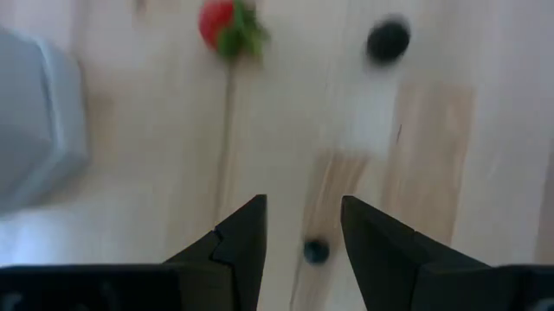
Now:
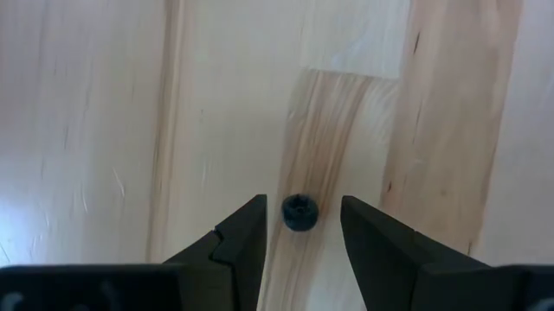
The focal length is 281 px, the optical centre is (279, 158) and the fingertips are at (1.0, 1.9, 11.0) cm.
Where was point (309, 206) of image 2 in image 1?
[322, 247]
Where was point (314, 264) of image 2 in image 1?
[326, 289]
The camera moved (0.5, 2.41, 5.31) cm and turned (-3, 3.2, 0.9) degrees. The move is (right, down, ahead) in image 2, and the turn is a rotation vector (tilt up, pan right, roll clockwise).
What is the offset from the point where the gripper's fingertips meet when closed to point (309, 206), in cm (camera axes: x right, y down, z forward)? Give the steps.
In image 1: (322, 247)
Lens distortion: small
Corrected for the turn = (322, 247) rotated by (3, -3.2, -0.9) degrees = (307, 230)
Disparity in y = 230 - 206 = 24 px
Pixels from centre = 230 - 158 = 72 px
Depth = (focal length · move down - pixels from centre · move ahead) / disparity = (281 · 2.41 - 72 · 5.31) / 24 = (677.21 - 382.32) / 24 = 294.89 / 24 = 12.3 cm
Right of the camera = (x - centre x) · depth / focal length = (309 - 279) · 12.3 / 281 = 1.3 cm
Down from the camera = (y - centre y) · depth / focal length = (206 - 158) · 12.3 / 281 = 2.1 cm
Offset = (right, down, depth) - fingertips = (1.3, 2.1, 12.3) - (1.0, 1.9, 11.0) = (0.3, 0.2, 1.3) cm
If I closed now, would that point be between the fingertips? maybe
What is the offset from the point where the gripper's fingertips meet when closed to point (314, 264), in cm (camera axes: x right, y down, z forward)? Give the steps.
In image 1: (326, 289)
Lens distortion: small
Corrected for the turn = (326, 289) rotated by (3, -3.2, -0.9) degrees = (311, 270)
Disparity in y = 270 - 264 = 6 px, too small to triangulate
Depth by eye ≈ 12.3 cm
Right of the camera = (x - centre x) · depth / focal length = (314 - 279) · 12.3 / 281 = 1.5 cm
Down from the camera = (y - centre y) · depth / focal length = (264 - 158) · 12.3 / 281 = 4.6 cm
Offset = (right, down, depth) - fingertips = (1.5, 4.6, 12.3) - (1.0, 1.9, 11.0) = (0.5, 2.7, 1.3) cm
If I closed now, would that point be between the fingertips? no
